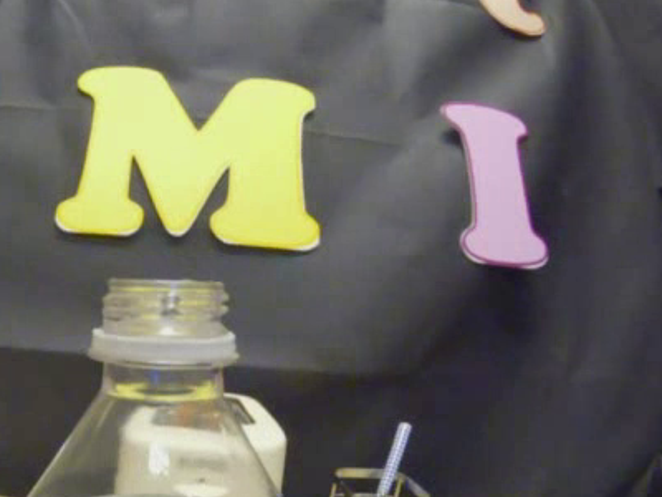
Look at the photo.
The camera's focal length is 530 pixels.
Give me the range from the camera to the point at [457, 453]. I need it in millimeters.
703
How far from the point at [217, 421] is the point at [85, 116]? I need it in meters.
0.673
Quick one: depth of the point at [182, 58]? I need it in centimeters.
72.6
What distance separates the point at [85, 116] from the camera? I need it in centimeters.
65.5
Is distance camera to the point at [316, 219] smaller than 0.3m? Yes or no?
no
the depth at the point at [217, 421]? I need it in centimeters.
10.8
